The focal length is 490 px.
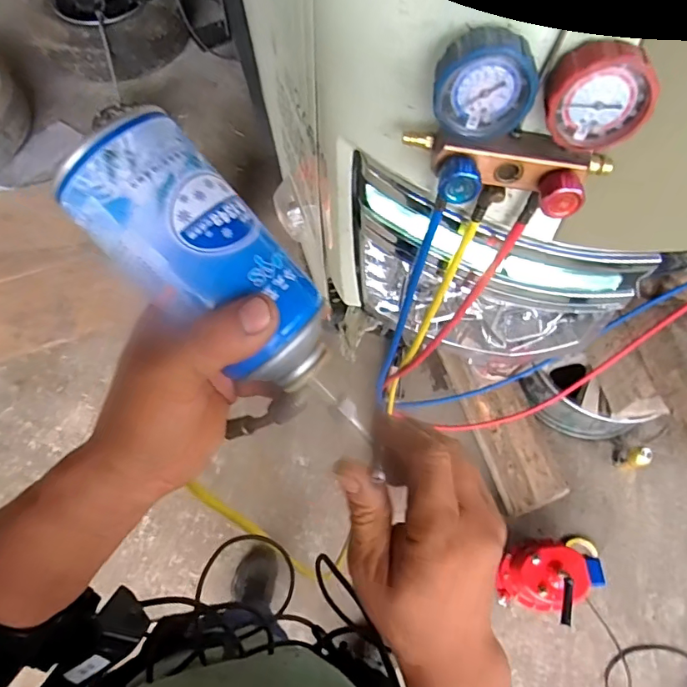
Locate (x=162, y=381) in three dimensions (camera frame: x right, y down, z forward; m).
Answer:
(-0.079, 0.017, 0.215)

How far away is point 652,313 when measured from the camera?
1078mm

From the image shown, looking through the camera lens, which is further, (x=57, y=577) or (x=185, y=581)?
(x=185, y=581)

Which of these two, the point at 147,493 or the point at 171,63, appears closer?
the point at 147,493

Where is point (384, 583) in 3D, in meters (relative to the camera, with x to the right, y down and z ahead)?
(0.021, 0.120, 0.246)

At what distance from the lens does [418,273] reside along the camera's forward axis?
565 millimetres

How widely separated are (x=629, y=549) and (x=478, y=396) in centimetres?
57.2

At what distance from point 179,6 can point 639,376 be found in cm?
211.7

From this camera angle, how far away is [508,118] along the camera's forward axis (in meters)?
0.379

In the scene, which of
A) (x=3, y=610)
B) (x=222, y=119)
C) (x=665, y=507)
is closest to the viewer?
(x=3, y=610)

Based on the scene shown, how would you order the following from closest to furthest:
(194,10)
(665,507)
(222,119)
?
(665,507)
(222,119)
(194,10)

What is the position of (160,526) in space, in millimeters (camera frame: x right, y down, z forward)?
(-491, 491, 1319)

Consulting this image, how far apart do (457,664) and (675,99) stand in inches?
31.11

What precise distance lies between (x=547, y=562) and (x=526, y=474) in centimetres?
21.1

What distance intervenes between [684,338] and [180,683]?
106.9 cm

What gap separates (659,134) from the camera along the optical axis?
0.722 metres

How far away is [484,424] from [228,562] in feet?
2.536

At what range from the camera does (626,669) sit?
116.9 cm

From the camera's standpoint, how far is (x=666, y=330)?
103.7cm

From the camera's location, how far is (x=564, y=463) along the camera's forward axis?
4.698 ft

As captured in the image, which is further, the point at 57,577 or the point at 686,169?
the point at 686,169

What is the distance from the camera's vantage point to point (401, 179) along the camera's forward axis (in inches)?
19.88

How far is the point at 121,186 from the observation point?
20.5 centimetres
